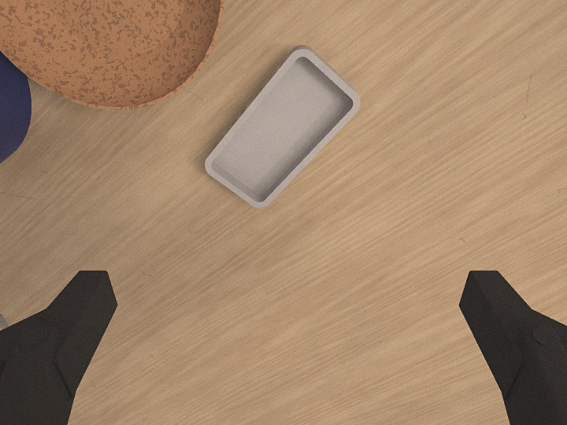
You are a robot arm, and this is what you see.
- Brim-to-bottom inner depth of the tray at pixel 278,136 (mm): 8
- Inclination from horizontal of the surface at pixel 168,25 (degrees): 0
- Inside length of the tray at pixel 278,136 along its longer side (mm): 66
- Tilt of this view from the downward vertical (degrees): 31
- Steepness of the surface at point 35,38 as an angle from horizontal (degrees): 43
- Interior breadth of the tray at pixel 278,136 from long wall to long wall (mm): 31
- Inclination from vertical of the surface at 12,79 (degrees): 3
